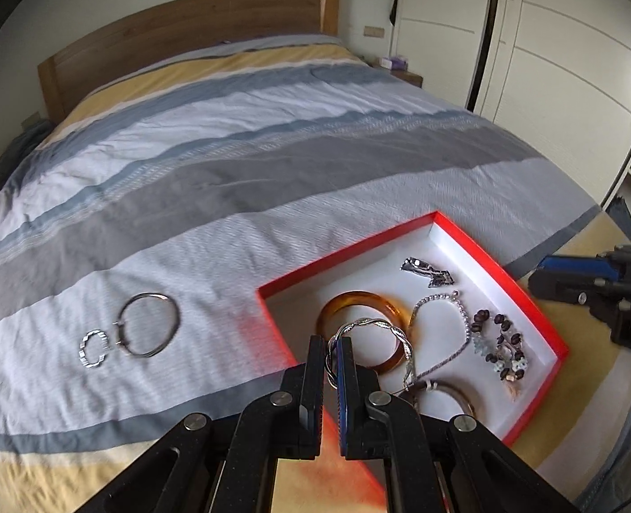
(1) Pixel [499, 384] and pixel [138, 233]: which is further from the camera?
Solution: Pixel [138, 233].
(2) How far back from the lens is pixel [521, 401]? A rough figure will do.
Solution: ~0.17 metres.
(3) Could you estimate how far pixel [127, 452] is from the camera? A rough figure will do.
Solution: ~0.14 metres.
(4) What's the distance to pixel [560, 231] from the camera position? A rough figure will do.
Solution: ~0.31 metres.
